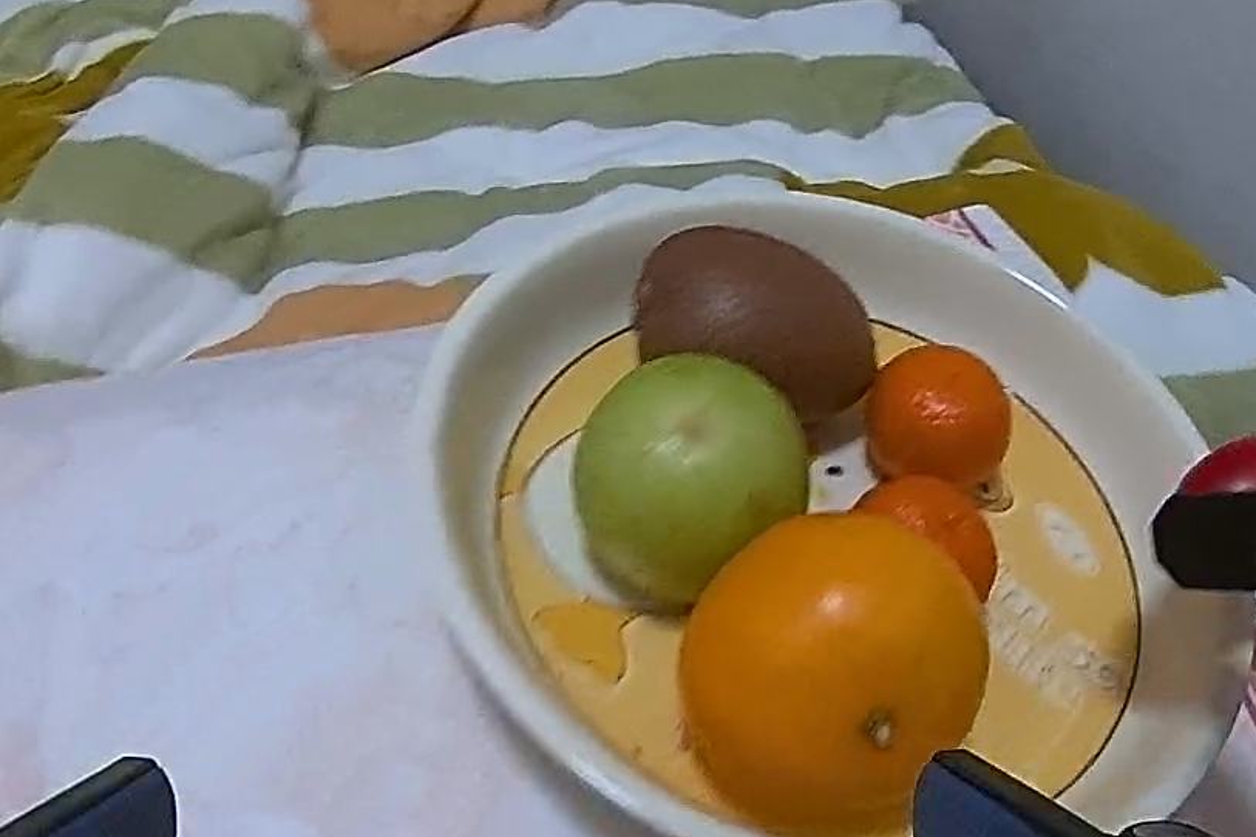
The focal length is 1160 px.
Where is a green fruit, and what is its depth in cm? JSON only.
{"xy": [694, 456], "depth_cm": 22.7}
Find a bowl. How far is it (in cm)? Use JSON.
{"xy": [1114, 672], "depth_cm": 25.2}
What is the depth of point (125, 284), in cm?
53.7
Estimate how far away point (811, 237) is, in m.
0.31
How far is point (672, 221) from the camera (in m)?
0.30
